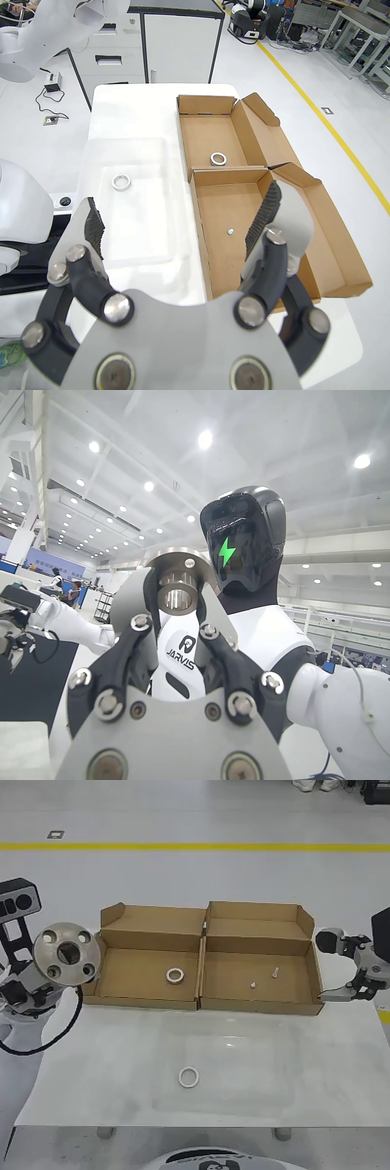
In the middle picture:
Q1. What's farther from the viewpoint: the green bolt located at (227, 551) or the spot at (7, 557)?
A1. spot at (7, 557)

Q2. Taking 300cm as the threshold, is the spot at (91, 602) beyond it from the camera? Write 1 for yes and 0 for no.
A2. 1

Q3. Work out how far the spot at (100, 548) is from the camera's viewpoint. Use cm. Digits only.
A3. 784.5

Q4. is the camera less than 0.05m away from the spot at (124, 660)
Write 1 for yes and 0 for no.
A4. 0

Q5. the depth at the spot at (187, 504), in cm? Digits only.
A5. 590.6

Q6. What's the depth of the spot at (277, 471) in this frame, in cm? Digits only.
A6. 461.7

